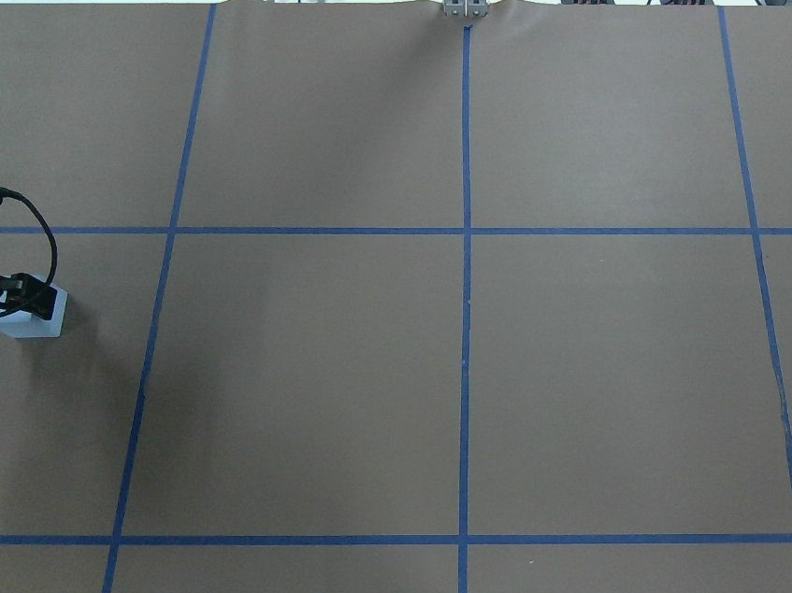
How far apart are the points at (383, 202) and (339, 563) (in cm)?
47.4
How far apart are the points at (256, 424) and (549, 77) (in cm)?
65.2
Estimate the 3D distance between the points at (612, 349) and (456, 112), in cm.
42.2
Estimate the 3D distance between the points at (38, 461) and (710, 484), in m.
0.81
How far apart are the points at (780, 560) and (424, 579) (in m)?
0.41
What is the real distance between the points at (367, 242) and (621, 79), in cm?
46.0
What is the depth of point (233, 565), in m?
0.74
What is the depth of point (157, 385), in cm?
81.9
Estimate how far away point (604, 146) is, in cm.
94.9
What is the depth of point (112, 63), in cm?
98.9
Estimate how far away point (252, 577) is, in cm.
73.9
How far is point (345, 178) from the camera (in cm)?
92.9
